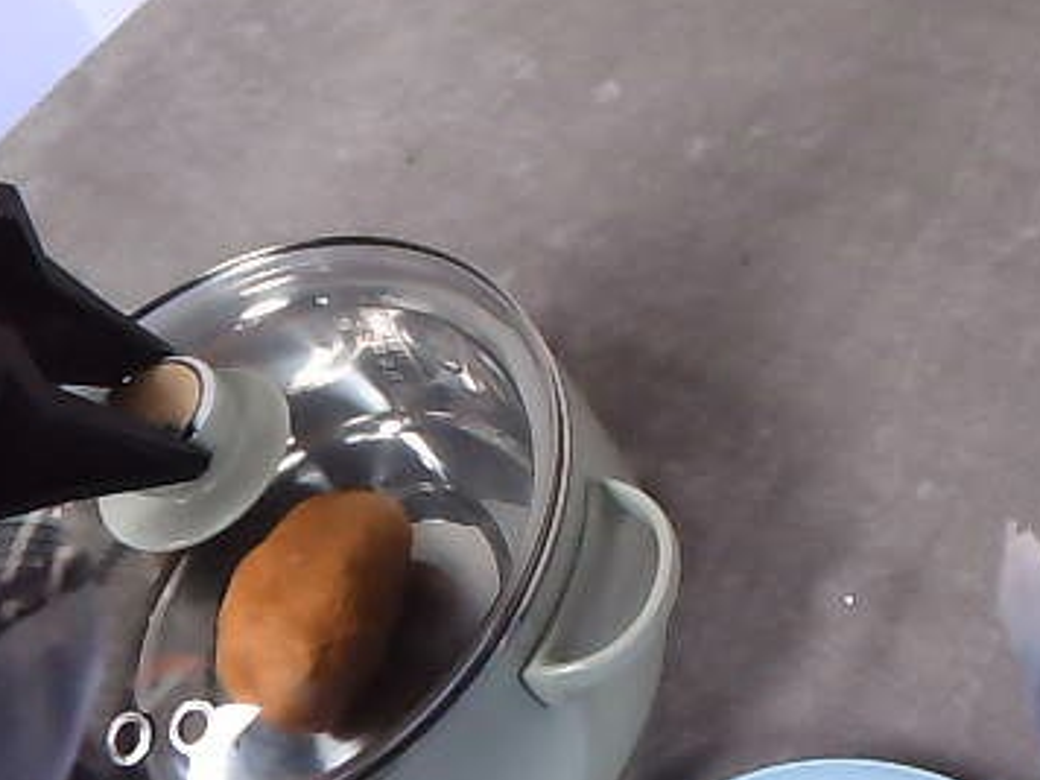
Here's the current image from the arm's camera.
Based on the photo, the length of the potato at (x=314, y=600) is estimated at 8.7 cm.
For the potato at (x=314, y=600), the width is 6.1 cm.
